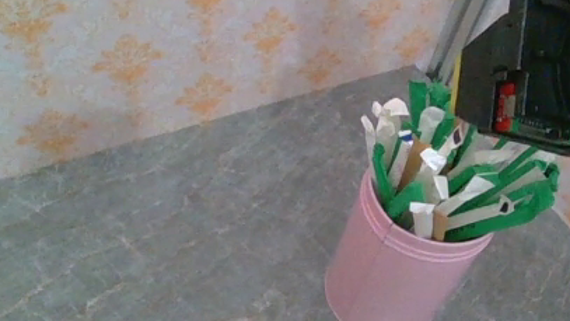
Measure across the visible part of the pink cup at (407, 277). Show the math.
Real size ≈ 9.4 cm
Edge pixels: (340, 243), (447, 297)
Apparent size = sqrt((447 - 340)^2 + (297 - 243)^2) = 120 px
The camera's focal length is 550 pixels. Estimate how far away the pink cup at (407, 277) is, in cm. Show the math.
Distance from the camera = focal length * real size / apparent size = 550 * 9.4 / 120 = 43.1 cm
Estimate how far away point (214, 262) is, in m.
0.488
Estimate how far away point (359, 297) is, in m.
0.443
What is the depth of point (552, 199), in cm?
33.1
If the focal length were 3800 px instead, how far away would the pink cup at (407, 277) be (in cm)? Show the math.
Distance from the camera = focal length * real size / apparent size = 3800 * 9.4 / 120 = 297.7 cm
